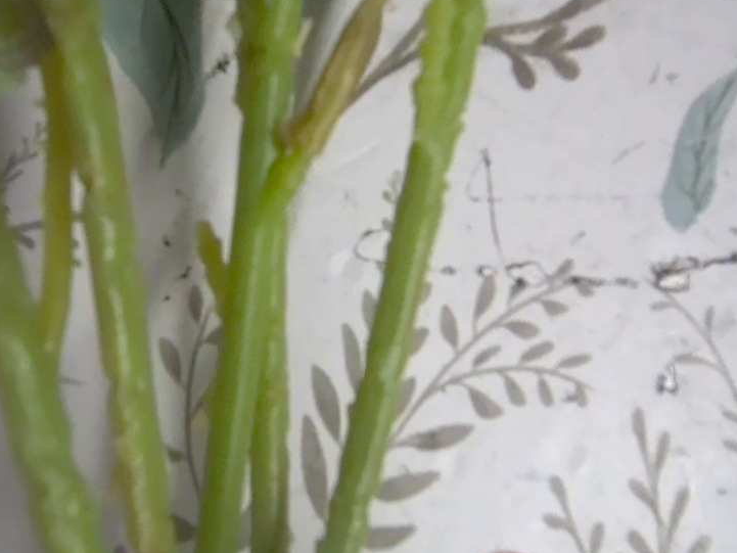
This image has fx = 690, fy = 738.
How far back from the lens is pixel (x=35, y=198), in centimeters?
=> 9.3
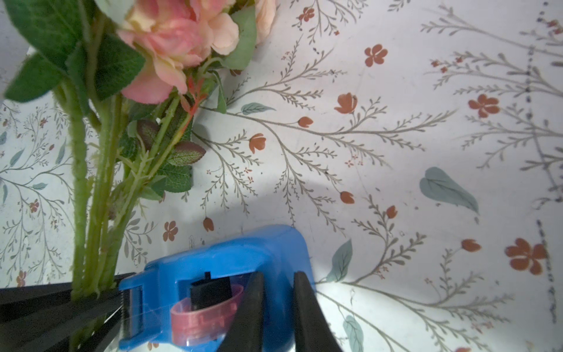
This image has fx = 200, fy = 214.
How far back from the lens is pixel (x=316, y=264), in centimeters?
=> 13.3
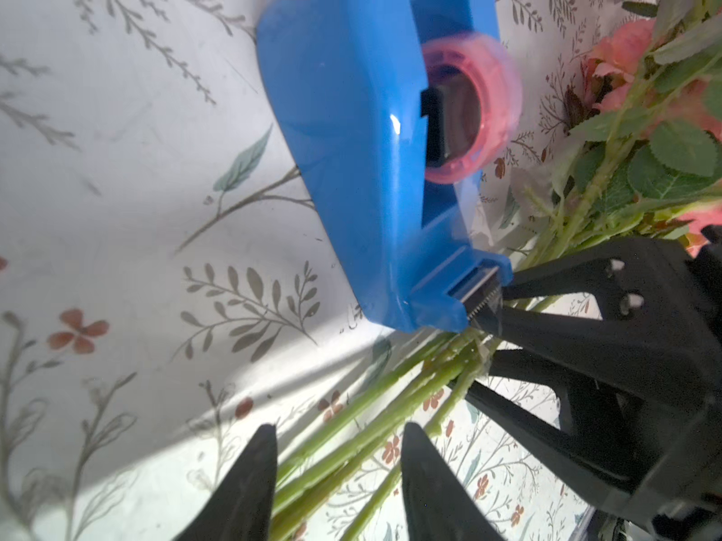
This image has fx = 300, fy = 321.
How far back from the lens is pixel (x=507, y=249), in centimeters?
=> 19.2
